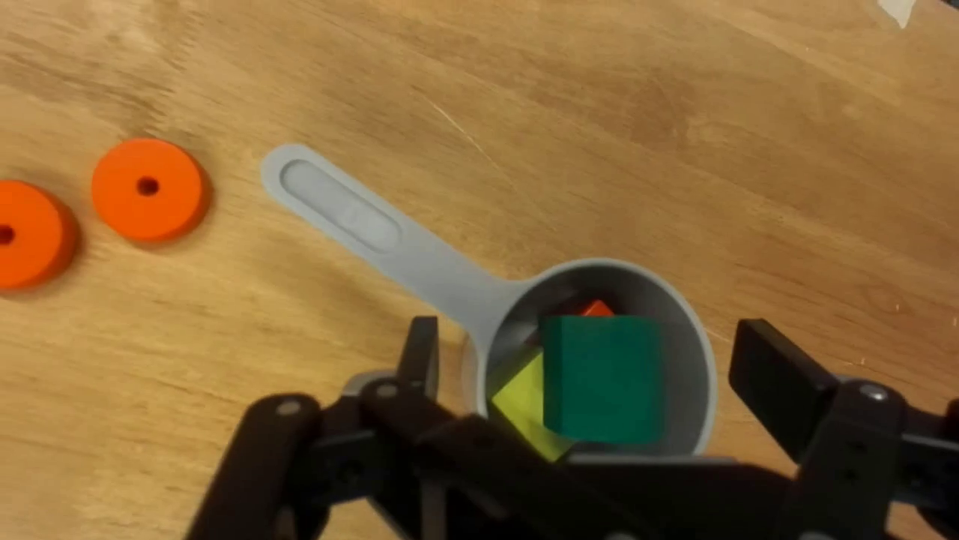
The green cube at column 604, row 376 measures 43 millimeters across.
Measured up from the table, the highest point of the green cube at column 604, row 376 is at 49 millimeters.
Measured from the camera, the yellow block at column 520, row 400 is 216 millimeters away.
